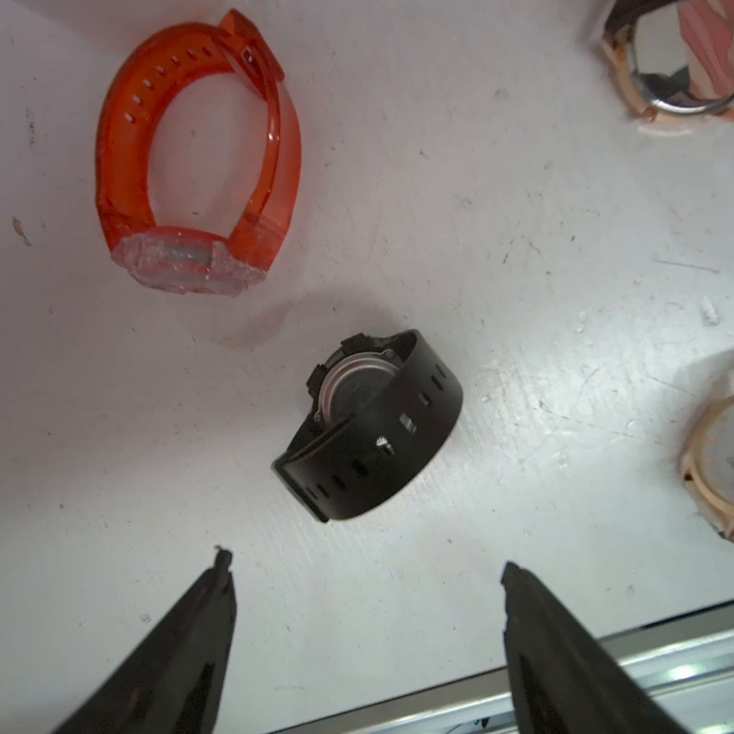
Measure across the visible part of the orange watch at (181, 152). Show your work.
True size ≈ 6.5 cm
Opposite edges: (96, 152), (300, 152)
Apparent size = 300 - 96 = 204 px
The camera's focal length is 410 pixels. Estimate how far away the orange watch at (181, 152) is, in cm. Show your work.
Depth = focal length * true size / apparent size = 410 * 6.5 / 204 = 13.1 cm
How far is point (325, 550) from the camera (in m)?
0.172
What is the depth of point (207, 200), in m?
0.149
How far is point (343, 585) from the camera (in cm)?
17.5
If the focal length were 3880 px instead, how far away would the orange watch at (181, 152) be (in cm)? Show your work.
Depth = focal length * true size / apparent size = 3880 * 6.5 / 204 = 123.6 cm
